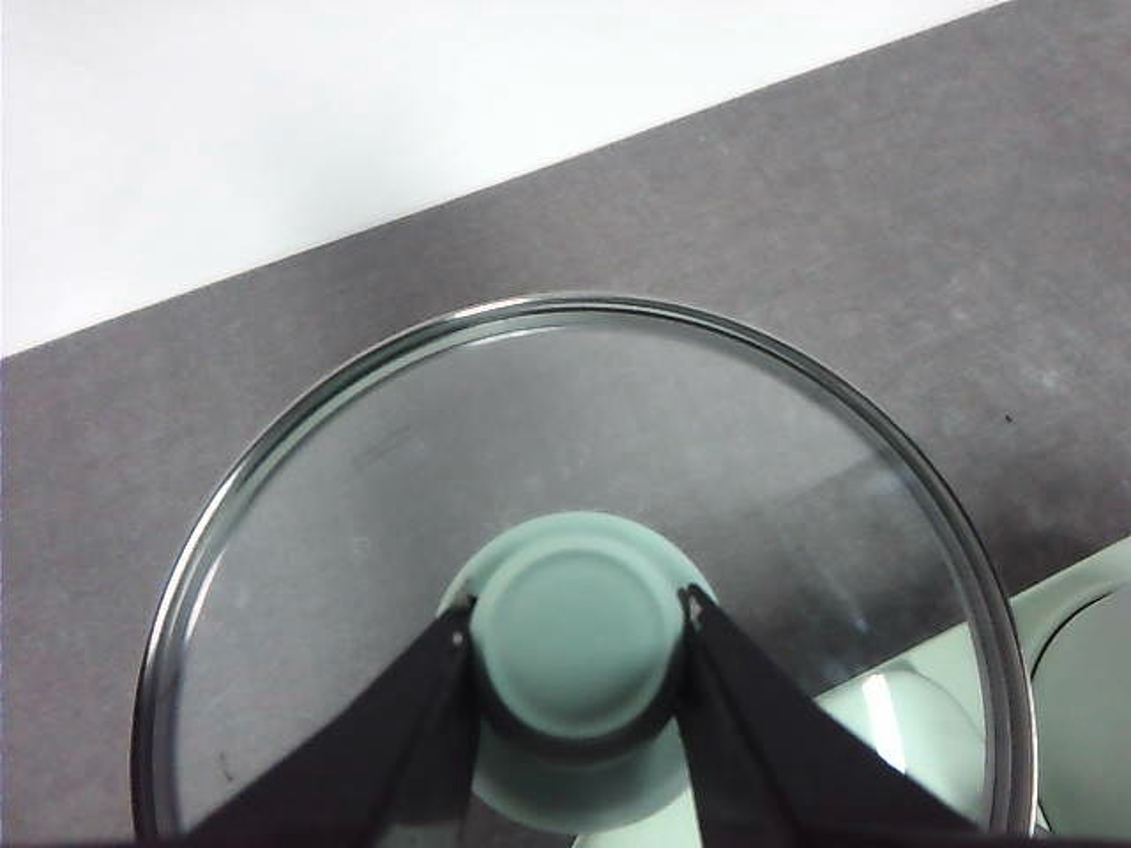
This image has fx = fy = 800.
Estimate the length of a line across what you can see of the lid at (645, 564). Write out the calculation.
Real span ≈ 15.8 cm
Edge pixels: (176, 567), (987, 562)
Span in pixels = √((987 - 176)² + (567 - 562)²) = 811 px
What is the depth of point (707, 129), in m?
0.568
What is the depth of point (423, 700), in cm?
8.9
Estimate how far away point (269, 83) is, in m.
0.409
